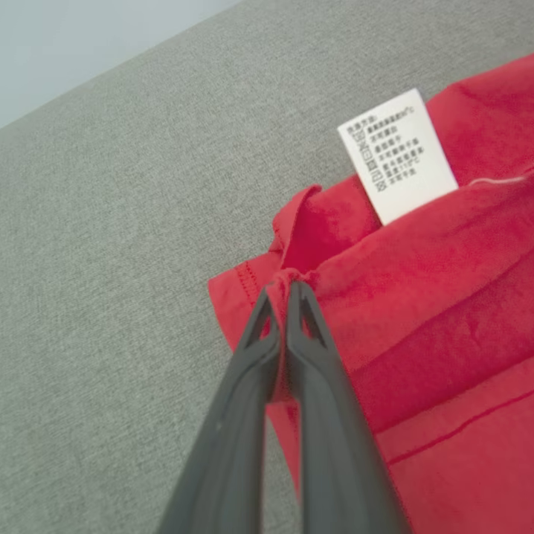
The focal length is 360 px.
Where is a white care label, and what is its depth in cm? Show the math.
Position in the image: (390, 140)
Edge pixels: (359, 175), (437, 138)
Size in pixels = sqrt((437 - 359)^2 + (175 - 138)^2) = 86 px
Real size ≈ 2.5 cm
Depth = focal length * real size / size in pixels = 360 * 2.5 / 86 = 10.5 cm
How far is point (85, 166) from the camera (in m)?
0.223
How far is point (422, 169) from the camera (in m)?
0.109
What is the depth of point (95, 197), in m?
0.204
